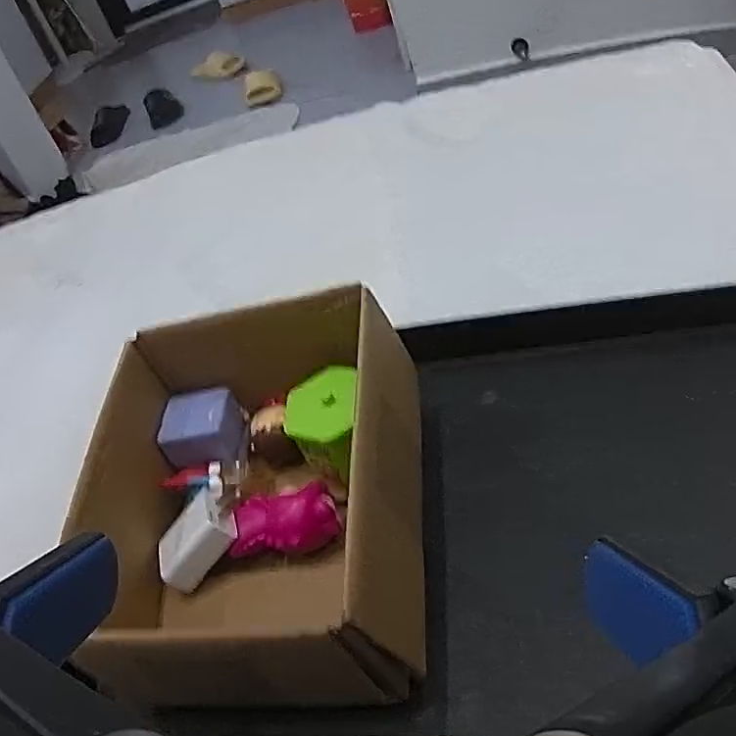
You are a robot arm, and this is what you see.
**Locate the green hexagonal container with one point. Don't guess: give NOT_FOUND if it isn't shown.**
x=324, y=408

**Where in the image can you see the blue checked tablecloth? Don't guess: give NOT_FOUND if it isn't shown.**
NOT_FOUND

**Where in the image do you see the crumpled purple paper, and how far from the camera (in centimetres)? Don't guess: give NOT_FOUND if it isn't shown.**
NOT_FOUND

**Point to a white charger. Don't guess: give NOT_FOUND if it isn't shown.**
x=194, y=550

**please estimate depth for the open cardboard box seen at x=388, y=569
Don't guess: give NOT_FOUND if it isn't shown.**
30.0 centimeters

